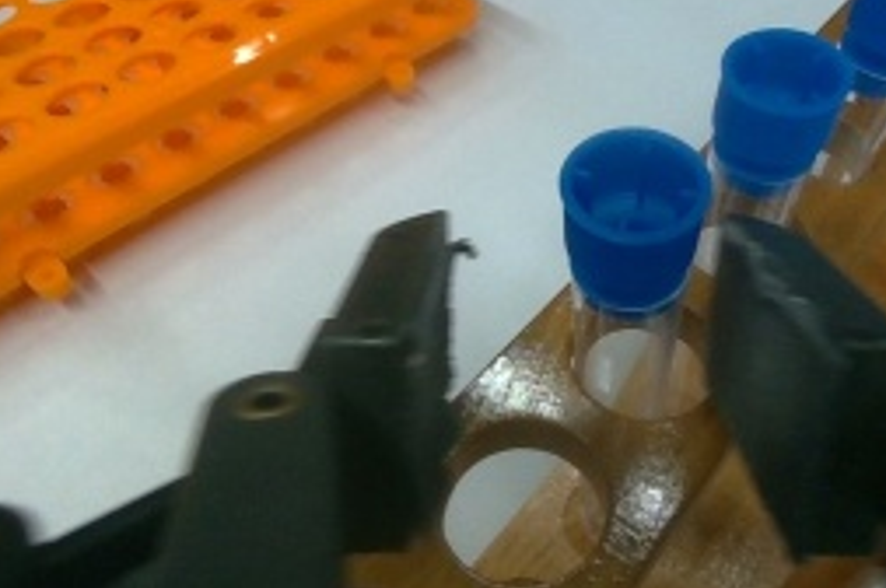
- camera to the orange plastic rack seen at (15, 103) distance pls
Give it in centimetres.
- 22.0 cm
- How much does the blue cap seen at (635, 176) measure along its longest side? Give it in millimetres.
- 18 mm
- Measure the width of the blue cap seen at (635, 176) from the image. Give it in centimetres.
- 1.2 cm
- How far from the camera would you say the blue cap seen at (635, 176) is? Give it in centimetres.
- 7.3 cm
